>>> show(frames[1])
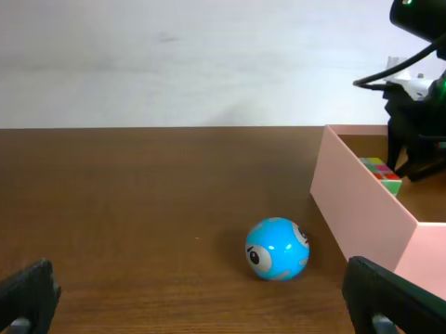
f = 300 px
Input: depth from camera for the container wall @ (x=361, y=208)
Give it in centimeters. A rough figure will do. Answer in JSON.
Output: {"result_cm": 29}
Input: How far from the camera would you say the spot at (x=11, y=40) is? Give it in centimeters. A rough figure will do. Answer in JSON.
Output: {"result_cm": 51}
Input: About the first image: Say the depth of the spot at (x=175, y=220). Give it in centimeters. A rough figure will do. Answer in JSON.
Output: {"result_cm": 37}
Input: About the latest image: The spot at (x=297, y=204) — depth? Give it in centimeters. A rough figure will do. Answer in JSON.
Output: {"result_cm": 41}
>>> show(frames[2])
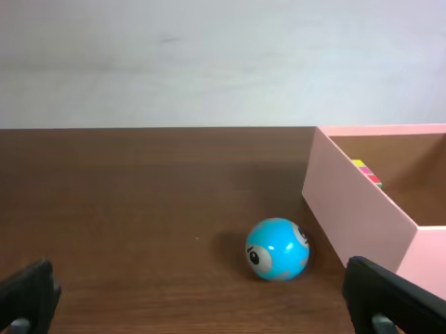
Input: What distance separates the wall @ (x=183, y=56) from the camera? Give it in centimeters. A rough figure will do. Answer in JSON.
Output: {"result_cm": 55}
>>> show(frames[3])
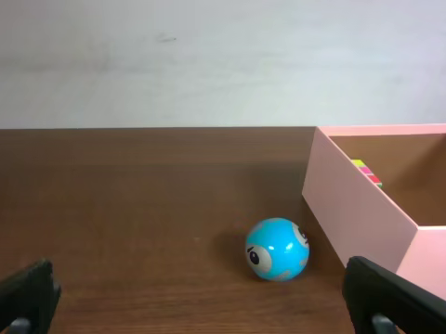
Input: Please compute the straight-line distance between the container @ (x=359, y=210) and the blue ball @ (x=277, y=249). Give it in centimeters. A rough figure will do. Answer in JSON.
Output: {"result_cm": 9}
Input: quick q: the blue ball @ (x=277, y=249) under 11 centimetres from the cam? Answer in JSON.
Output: {"result": false}
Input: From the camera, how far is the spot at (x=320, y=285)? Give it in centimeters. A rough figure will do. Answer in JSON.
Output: {"result_cm": 30}
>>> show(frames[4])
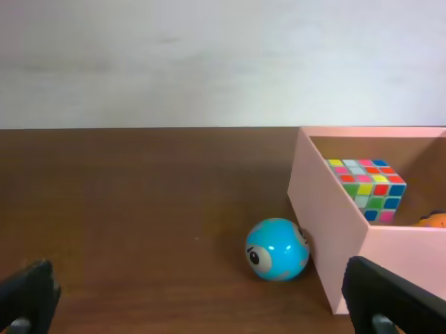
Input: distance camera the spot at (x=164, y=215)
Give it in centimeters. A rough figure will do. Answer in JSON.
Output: {"result_cm": 37}
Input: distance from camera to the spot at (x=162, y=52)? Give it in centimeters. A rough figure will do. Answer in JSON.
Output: {"result_cm": 54}
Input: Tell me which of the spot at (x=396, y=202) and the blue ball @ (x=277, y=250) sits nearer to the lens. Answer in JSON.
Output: {"result": "blue ball @ (x=277, y=250)"}
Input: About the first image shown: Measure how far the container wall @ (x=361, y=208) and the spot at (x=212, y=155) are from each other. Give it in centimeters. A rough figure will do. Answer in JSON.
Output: {"result_cm": 27}
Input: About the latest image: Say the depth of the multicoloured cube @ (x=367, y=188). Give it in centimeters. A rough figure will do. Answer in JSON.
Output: {"result_cm": 36}
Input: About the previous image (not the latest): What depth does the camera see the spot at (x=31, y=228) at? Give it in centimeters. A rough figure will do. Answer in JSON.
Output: {"result_cm": 34}
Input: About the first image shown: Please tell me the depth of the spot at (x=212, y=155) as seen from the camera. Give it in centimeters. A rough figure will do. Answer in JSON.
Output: {"result_cm": 52}
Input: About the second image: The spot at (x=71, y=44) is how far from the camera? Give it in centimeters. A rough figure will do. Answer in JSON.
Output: {"result_cm": 52}
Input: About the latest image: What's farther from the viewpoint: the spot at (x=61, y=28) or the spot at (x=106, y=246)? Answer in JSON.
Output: {"result": "spot at (x=61, y=28)"}
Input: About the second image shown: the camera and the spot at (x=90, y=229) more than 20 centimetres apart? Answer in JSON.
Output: {"result": true}
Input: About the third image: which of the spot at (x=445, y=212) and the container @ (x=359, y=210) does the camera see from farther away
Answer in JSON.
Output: {"result": "spot at (x=445, y=212)"}
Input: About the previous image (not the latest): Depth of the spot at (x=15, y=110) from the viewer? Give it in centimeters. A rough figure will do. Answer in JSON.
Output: {"result_cm": 57}
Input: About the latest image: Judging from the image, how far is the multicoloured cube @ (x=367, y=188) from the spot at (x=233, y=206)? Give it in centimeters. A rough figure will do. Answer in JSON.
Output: {"result_cm": 16}
